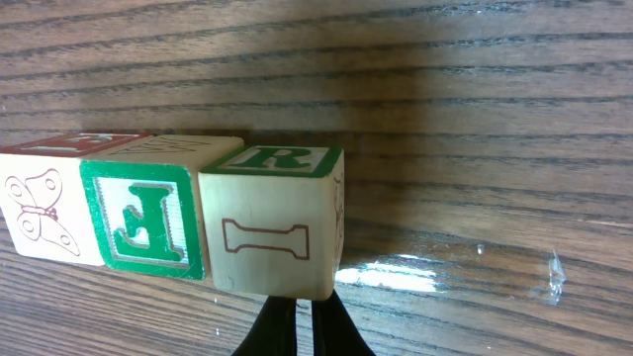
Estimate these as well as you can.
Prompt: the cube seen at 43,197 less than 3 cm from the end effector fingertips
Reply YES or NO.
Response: NO

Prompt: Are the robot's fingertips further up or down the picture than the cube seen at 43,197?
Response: down

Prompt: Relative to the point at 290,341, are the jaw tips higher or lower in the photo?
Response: higher

